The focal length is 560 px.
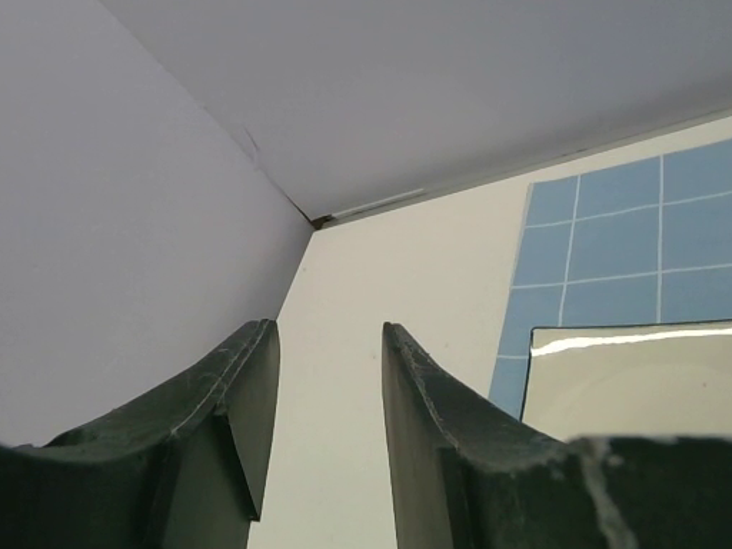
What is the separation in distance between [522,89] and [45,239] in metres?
0.56

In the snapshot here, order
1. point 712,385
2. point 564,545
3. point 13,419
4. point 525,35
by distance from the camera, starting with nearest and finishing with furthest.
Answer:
point 564,545 < point 712,385 < point 13,419 < point 525,35

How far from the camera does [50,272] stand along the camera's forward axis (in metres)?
0.58

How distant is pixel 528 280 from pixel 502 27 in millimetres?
269

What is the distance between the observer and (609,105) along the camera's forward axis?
632mm

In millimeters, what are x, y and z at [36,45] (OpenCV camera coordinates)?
(-370, -257, 604)

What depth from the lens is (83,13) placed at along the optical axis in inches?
25.81

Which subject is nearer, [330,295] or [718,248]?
[718,248]

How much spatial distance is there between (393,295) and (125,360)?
1.064 ft

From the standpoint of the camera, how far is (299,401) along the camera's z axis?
65.7 cm

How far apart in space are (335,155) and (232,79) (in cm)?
17.3

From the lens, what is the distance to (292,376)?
69.2 centimetres

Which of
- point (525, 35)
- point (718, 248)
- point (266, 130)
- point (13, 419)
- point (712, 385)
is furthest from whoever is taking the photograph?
point (266, 130)

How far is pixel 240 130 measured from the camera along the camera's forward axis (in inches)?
31.54

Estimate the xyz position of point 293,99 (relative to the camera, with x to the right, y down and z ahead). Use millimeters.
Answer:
(-96, -231, 733)

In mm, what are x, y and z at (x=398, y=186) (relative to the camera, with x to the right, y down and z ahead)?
(46, -128, 814)

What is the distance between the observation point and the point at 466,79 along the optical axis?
650 millimetres

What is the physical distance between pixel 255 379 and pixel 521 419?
41.6cm

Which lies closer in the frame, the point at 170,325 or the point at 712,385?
the point at 712,385

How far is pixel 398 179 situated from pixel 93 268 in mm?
419

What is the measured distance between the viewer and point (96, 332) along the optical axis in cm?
61.4

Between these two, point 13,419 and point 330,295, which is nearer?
point 13,419

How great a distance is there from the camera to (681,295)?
1.542 feet
